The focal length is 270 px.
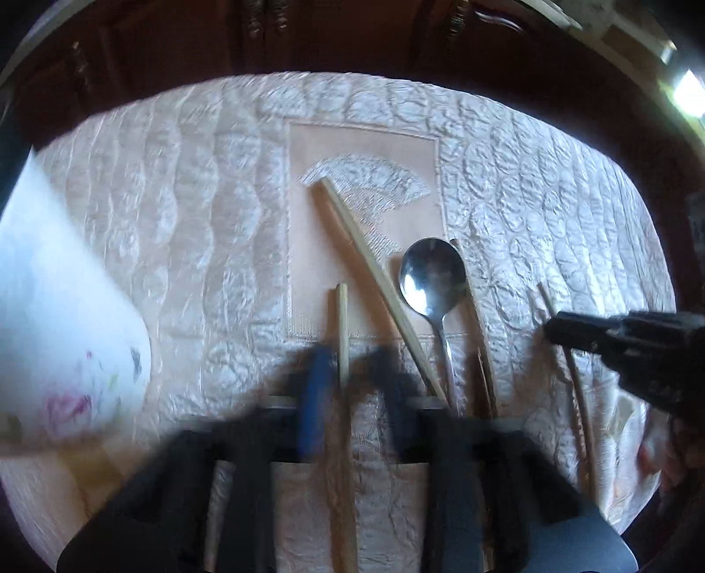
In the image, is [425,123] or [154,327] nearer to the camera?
[154,327]

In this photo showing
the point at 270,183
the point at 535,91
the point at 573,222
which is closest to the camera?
the point at 270,183

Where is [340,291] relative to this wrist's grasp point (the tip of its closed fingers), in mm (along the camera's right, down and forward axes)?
(-4, -33, 2)

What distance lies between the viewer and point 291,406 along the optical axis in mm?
81

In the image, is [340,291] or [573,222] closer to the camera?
[340,291]

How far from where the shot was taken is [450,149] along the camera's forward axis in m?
0.158

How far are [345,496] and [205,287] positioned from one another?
122 millimetres

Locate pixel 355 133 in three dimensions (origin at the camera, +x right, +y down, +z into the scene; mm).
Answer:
(4, -96, 149)

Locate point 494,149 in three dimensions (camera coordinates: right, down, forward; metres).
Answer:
(0.109, -0.104, 0.162)

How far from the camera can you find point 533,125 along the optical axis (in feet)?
0.544

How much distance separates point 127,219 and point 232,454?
0.522 ft

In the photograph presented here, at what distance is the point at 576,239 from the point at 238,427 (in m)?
0.272

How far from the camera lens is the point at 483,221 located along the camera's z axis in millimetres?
163

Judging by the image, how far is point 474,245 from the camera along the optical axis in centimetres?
15.7

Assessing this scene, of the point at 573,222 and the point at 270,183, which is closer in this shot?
the point at 270,183

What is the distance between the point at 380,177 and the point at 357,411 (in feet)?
0.430

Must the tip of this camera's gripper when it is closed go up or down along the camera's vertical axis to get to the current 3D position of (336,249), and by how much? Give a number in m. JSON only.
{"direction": "up", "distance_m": 0.055}

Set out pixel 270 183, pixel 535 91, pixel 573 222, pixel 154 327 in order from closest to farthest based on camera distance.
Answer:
1. pixel 154 327
2. pixel 270 183
3. pixel 573 222
4. pixel 535 91

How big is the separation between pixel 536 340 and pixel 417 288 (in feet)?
0.290

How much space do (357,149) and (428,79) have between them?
587mm

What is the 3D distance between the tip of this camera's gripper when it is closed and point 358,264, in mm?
49

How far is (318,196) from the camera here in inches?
5.94

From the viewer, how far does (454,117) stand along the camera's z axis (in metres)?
0.153

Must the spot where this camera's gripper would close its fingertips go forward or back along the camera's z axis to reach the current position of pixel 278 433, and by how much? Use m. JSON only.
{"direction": "back", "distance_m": 0.061}

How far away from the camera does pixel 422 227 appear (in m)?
0.154

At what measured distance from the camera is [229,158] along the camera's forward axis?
0.141 m

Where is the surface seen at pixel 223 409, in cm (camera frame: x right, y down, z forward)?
(-5.7, 5.5, 10.5)
